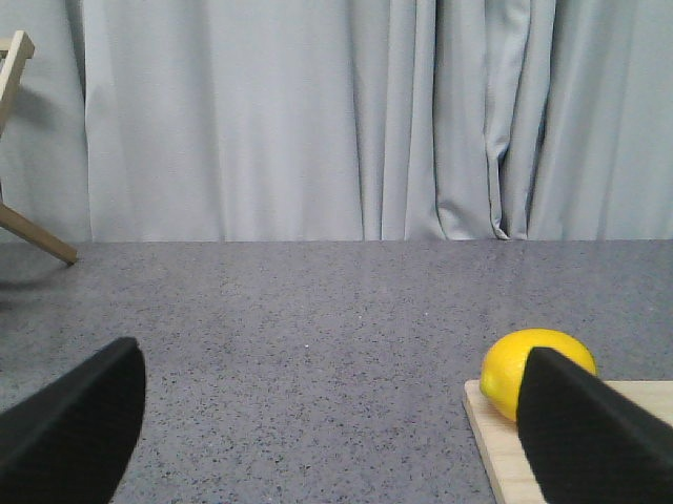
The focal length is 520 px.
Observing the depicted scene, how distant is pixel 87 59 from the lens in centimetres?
63.8

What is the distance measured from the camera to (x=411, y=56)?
2.083 feet

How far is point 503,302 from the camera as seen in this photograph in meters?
0.584

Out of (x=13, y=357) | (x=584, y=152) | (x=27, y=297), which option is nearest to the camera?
(x=13, y=357)

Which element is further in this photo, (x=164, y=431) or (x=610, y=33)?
(x=610, y=33)

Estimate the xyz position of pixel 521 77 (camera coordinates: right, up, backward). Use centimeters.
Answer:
(22.8, 19.1, -64.7)

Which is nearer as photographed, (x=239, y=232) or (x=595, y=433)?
(x=595, y=433)

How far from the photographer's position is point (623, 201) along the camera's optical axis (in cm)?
75.3

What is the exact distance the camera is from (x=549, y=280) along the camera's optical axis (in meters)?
0.634

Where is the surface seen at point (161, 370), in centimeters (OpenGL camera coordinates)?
(-15.8, -12.6, -47.1)

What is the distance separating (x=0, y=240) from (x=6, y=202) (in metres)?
0.064

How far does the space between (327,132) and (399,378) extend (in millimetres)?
347

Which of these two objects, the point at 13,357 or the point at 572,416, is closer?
the point at 572,416

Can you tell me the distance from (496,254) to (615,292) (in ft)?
0.487

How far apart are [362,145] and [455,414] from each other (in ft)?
1.292

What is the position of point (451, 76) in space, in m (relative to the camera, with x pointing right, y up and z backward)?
(0.143, 0.193, -0.650)

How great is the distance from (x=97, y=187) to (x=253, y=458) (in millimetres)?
466

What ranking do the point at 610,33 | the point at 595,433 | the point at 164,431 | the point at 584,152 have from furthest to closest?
the point at 584,152 > the point at 610,33 > the point at 164,431 > the point at 595,433

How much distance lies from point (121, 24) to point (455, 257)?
50.7 centimetres

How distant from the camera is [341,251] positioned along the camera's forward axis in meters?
0.705

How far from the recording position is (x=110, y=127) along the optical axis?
26.21 inches

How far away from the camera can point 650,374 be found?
0.470 metres

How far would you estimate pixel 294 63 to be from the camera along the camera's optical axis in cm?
65.0
